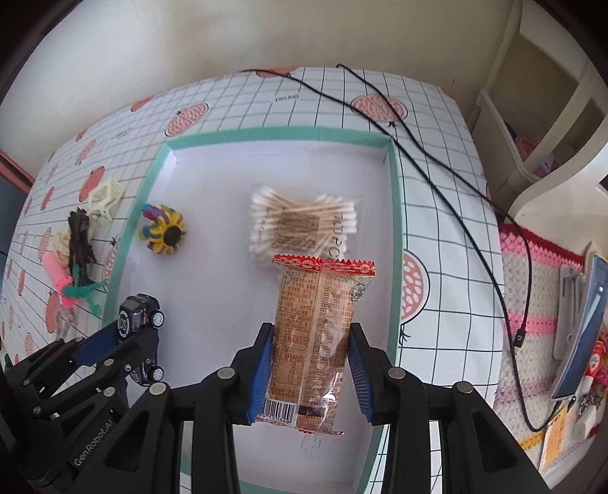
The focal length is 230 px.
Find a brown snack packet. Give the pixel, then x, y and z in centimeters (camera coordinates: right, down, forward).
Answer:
(315, 334), at (0.6, 3.5, 10.6)

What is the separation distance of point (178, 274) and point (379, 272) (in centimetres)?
16.9

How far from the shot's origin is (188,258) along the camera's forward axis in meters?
0.188

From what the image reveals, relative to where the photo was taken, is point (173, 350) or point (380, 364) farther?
point (173, 350)

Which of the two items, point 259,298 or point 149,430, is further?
point 259,298

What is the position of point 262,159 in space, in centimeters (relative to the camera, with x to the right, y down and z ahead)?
(-4.2, -10.0, 21.0)

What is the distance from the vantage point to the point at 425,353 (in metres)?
0.151

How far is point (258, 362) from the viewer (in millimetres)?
82

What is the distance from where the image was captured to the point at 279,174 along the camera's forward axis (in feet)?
0.659

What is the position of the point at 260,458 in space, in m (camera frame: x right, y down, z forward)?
(-0.038, 0.173, 0.146)

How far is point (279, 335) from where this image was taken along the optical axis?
10.7cm

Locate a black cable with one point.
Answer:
(464, 182)

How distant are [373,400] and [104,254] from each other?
31.3 cm

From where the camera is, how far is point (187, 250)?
191 mm

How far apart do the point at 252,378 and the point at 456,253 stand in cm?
18.0

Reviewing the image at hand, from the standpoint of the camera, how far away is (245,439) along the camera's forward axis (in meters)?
0.154

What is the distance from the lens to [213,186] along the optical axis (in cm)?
20.9

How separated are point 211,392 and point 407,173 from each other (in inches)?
8.63

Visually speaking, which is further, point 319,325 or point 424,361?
point 424,361
